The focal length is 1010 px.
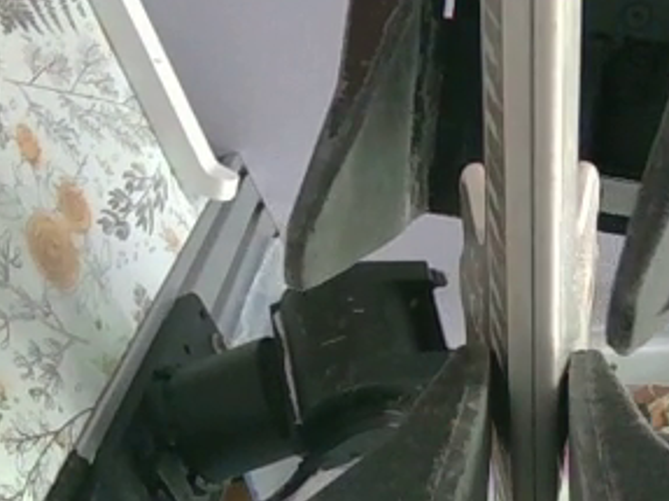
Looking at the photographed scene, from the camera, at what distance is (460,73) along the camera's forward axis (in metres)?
0.247

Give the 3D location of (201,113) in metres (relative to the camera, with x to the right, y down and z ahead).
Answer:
(-0.096, -0.106, 0.802)

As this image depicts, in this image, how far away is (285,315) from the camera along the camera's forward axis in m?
0.499

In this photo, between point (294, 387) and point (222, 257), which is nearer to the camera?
point (294, 387)

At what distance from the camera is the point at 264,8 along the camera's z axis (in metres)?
0.764

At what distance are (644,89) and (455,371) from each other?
0.138m

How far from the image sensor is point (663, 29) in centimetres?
22.6

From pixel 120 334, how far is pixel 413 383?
0.532ft

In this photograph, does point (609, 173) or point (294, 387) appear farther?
point (294, 387)

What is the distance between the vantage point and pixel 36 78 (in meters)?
0.560

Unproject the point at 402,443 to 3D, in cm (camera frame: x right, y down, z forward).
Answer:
(0.7, 2.0, 10.3)

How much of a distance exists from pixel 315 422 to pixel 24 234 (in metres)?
0.159

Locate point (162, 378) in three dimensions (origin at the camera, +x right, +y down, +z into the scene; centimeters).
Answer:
(-8.3, 6.4, 53.5)

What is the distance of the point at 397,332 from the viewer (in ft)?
1.576

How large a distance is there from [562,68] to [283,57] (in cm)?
68.3

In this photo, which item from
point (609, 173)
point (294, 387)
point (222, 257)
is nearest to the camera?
point (609, 173)

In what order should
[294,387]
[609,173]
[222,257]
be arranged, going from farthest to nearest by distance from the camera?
1. [222,257]
2. [294,387]
3. [609,173]

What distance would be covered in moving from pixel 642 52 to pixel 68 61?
1.420 feet

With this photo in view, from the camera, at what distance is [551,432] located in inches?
4.97

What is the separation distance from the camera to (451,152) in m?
0.250

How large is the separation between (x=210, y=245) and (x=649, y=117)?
48.1 centimetres

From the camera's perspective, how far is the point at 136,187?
0.626 metres
